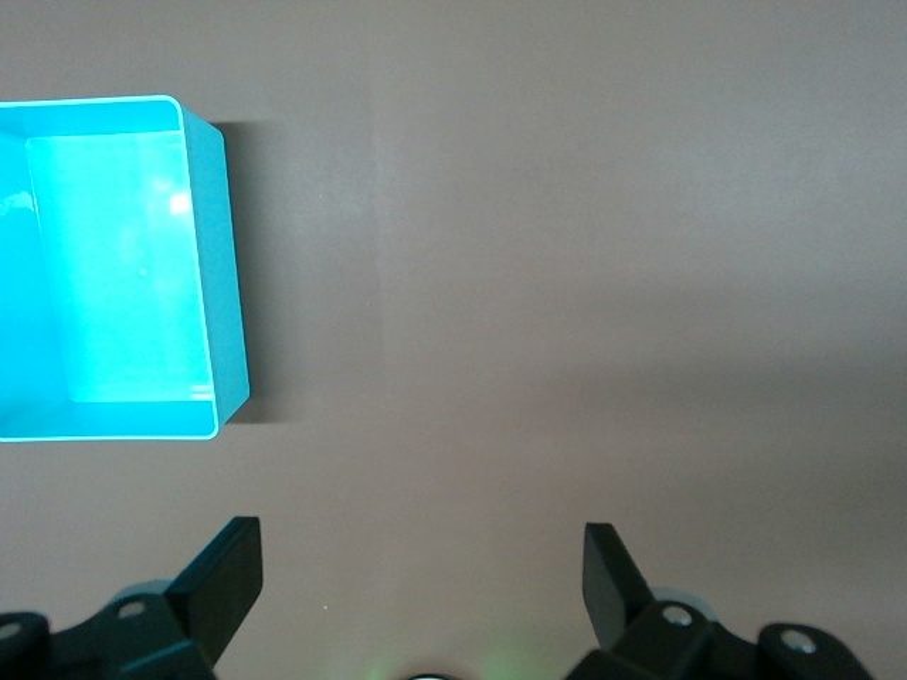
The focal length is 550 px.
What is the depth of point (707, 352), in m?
0.604
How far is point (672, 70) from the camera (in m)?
0.549
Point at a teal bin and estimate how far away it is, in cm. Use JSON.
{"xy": [124, 347], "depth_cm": 63.2}
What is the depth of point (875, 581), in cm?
64.9
